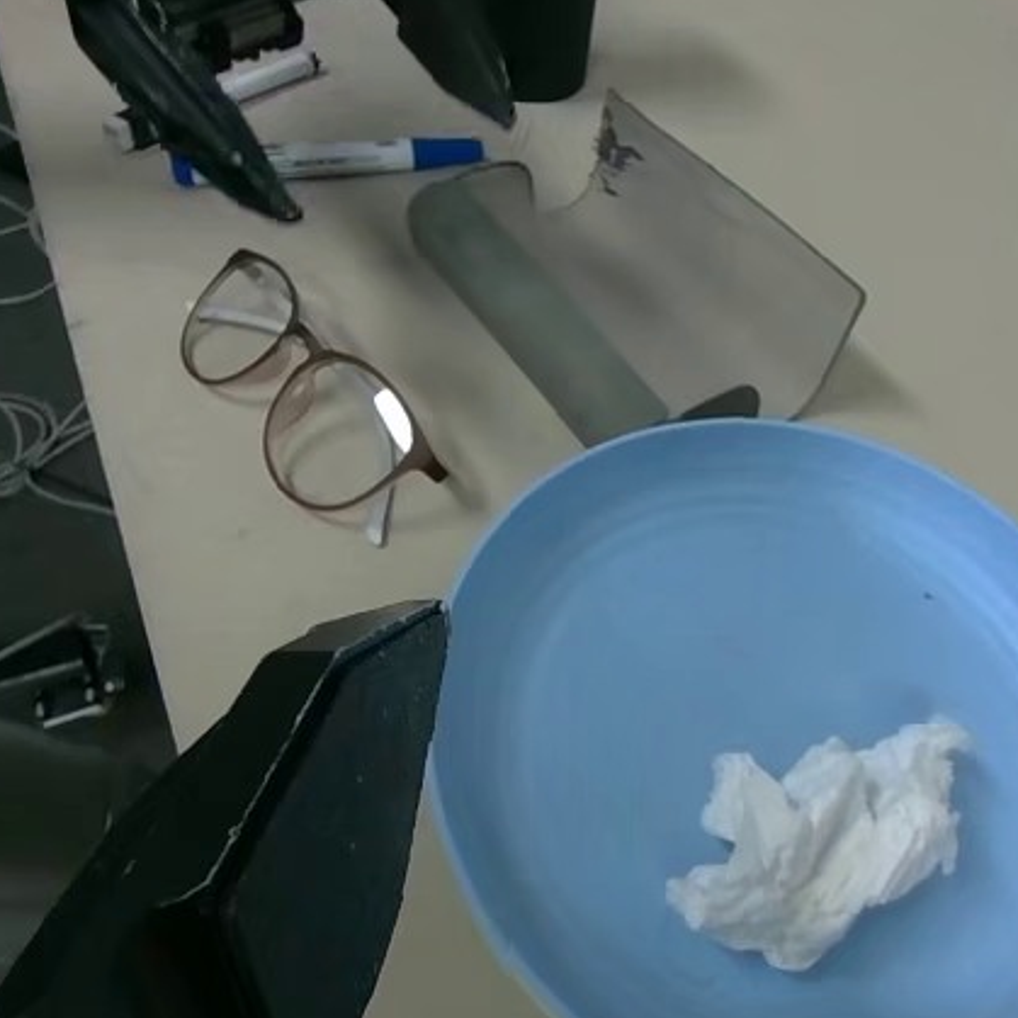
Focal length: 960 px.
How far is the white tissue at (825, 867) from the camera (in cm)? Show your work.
Real span ≈ 4.1 cm
Opposite edges: (806, 755), (838, 939)
Span in pixels = √((838 - 806)² + (939 - 755)²) = 187 px
Distance from the camera = focal length · real span / span in pixels = 960 · 4.1 / 187 = 21.0 cm
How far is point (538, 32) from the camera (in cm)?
45.1
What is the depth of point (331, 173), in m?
0.410
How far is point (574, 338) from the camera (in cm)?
32.3
